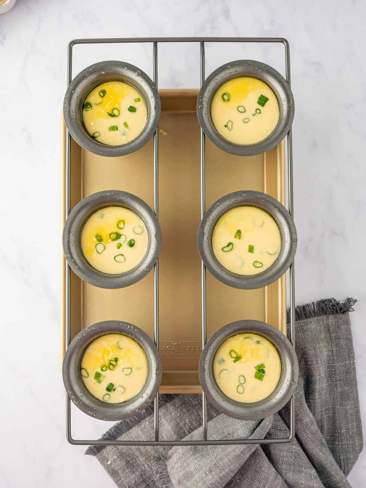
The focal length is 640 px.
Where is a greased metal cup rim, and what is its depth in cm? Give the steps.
Location: (83, 391)
Opposite edges: (63, 360), (159, 385)
Span in the image = sqrt((159 - 63)**2 + (385 - 360)**2) = 99 px
Real span ~ 10.0 cm
Distance from the camera = focal length * real span / span in the image = 640 * 10.0 / 99 = 64.6 cm
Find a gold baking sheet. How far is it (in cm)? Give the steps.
Location: (174, 238)
Opposite edges: (174, 91), (174, 392)
Span in the image = 392 - 91 = 301 px
Real span ~ 33.1 cm
Distance from the camera = focal length * real span / span in the image = 640 * 33.1 / 301 = 70.4 cm
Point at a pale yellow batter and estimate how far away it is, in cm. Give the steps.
Location: (247, 367)
Opposite edges: (239, 334), (255, 401)
Span in the image = sqrt((255 - 239)**2 + (401 - 334)**2) = 69 px
Real span ~ 7.2 cm
Distance from the camera = focal length * real span / span in the image = 640 * 7.2 / 69 = 66.8 cm
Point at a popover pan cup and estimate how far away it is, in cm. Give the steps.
Location: (279, 220)
Opposite edges: (198, 231), (296, 246)
Span in the image = sqrt((296 - 198)**2 + (246 - 231)**2) = 99 px
Real span ~ 10.0 cm
Distance from the camera = focal length * real span / span in the image = 640 * 10.0 / 99 = 64.6 cm
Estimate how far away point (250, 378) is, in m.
0.66
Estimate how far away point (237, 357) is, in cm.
66.3
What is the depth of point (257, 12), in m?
0.80
